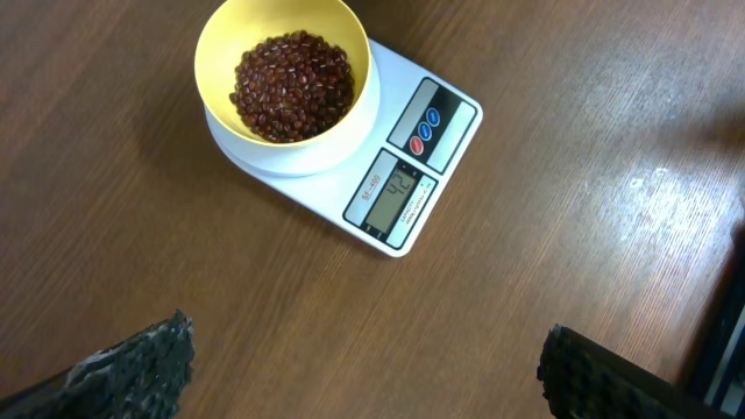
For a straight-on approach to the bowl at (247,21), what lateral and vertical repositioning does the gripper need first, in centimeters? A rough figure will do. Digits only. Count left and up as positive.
+9, +8

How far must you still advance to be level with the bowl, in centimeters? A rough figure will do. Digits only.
24

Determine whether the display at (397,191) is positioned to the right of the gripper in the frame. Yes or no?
Yes

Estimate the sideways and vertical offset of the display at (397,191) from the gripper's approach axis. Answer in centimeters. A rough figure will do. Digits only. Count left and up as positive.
-2, -5

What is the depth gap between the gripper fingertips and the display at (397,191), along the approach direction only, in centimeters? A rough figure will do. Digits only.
22

